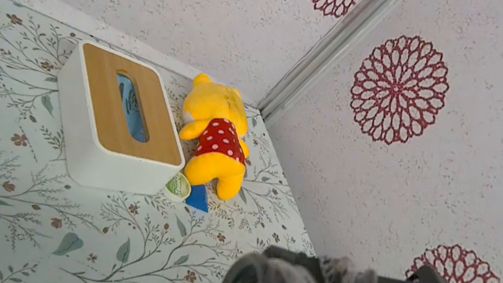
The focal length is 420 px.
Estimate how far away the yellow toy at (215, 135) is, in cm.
68.8
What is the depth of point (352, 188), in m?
0.85
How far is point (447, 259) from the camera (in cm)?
71.7
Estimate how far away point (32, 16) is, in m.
0.57
